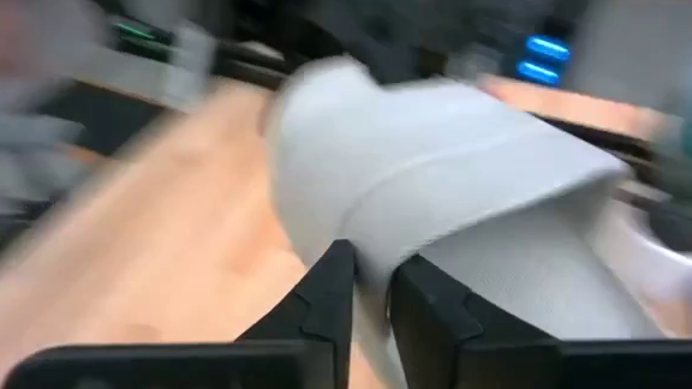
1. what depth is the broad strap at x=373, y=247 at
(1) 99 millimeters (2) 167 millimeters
1
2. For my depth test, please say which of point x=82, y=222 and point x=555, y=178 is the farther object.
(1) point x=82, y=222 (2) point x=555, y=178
1
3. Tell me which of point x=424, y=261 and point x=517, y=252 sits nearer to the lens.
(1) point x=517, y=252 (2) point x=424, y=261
2
